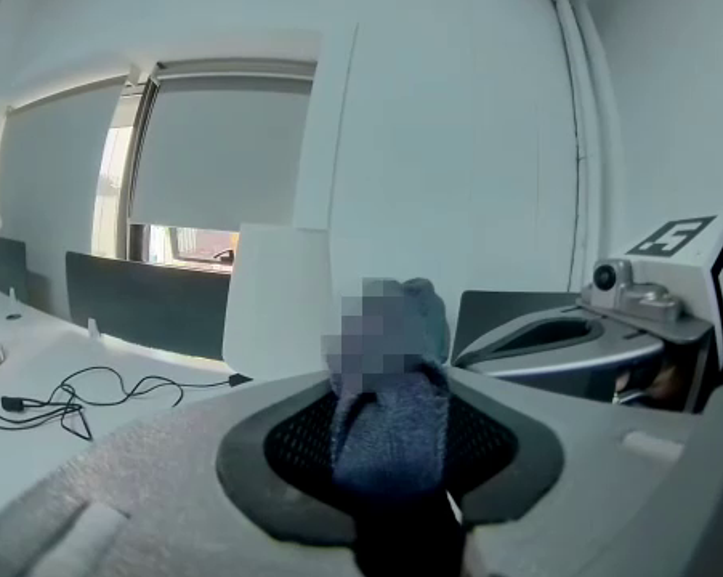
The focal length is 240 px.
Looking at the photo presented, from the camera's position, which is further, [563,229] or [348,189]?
[563,229]

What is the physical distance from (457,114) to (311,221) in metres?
0.596

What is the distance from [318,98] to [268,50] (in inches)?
14.80

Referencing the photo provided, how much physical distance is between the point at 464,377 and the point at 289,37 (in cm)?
101.7

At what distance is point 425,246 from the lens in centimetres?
71.5

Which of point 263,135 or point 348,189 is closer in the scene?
point 348,189

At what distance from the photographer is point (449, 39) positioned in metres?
0.560

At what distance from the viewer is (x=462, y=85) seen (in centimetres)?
60.7

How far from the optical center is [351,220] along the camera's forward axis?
67.6cm

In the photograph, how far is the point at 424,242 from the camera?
2.338 ft

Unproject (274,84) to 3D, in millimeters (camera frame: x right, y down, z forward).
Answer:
(-349, -738, 694)

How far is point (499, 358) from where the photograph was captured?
100 mm

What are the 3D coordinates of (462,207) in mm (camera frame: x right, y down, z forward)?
(323, -257, 701)

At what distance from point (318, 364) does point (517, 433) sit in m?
0.262

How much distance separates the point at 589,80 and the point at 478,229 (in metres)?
0.981

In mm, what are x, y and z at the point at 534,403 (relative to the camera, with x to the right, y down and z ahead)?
(54, 39, 65)

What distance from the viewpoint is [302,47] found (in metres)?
0.594

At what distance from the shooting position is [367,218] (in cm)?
68.0

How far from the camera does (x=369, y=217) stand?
67.9 centimetres

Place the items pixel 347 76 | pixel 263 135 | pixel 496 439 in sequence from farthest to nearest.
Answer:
1. pixel 263 135
2. pixel 347 76
3. pixel 496 439

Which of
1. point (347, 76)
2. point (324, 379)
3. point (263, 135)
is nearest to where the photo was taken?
point (324, 379)

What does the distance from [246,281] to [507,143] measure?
0.911 metres

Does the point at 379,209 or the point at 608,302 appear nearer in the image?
the point at 608,302
